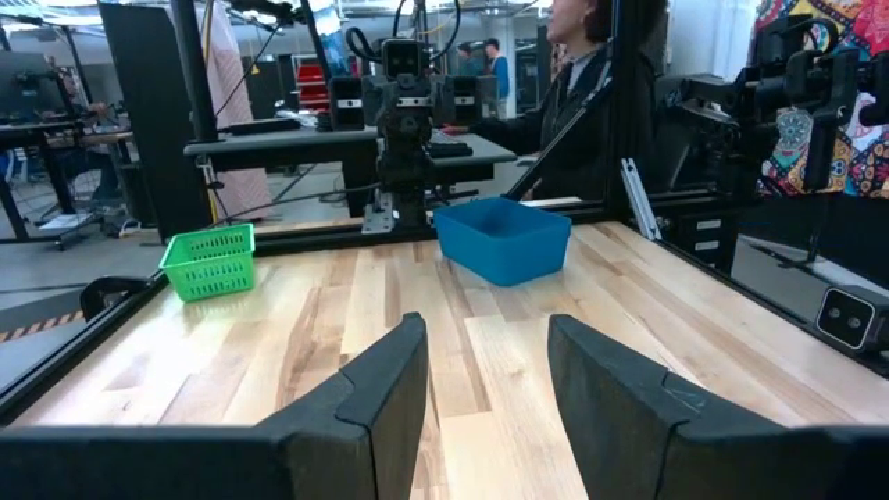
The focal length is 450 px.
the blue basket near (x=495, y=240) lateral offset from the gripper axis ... right by 4 centimetres
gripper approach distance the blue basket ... 42 centimetres
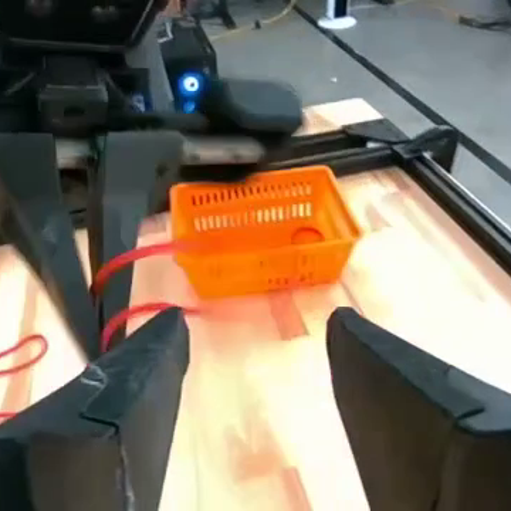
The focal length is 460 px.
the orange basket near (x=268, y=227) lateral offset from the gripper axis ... right by 4 centimetres
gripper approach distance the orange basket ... 35 centimetres
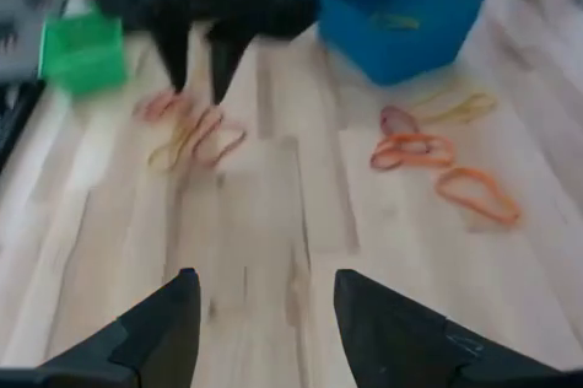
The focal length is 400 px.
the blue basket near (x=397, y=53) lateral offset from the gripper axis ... right by 16 centimetres
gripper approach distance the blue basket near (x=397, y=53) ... 36 centimetres
